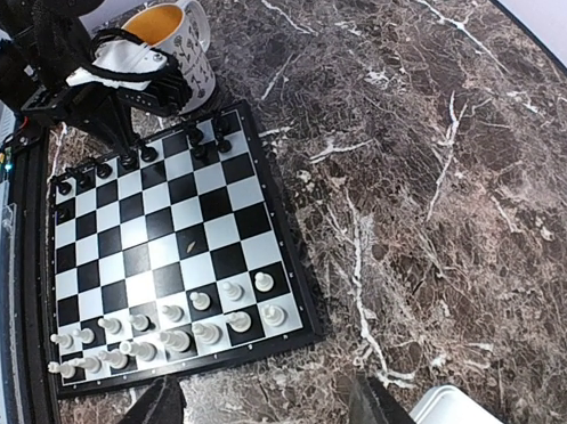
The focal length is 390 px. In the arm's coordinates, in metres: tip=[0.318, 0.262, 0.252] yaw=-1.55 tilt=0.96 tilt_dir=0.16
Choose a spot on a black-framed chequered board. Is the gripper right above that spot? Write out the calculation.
Black-framed chequered board: pixel (172, 227)
Where the gripper would land: (322, 393)
Gap right in the image ≈ -0.142 m
Gap up in the image ≈ 0.162 m
Image right, in the arm's axes = (cos(yaw), sin(yaw)) = (cos(-1.55), sin(-1.55)) = (0.021, -1.000)
Image up, in the arm's axes = (-sin(yaw), cos(yaw)) = (1.000, 0.021)
Move = gap right · image right + gap up · image up = -0.142 · (0.021, -1.000) + 0.162 · (1.000, 0.021) = (0.159, 0.145) m
Goal = tip + move = (0.318, 0.262) + (0.159, 0.145) = (0.477, 0.407) m
Distance to move = √(0.159² + 0.145²) = 0.215 m
Lined up (within 0.02 m)? 0.215 ≥ 0.02, so no
